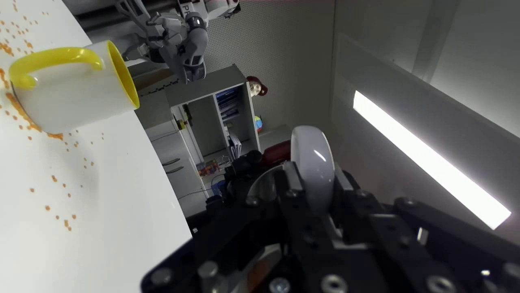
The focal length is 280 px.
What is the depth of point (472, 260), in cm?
9.3
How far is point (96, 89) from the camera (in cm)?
28.6
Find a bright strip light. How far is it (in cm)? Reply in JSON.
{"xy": [426, 159], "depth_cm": 190.3}
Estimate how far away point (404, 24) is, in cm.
212.6
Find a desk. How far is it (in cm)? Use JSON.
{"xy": [126, 228], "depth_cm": 41.0}
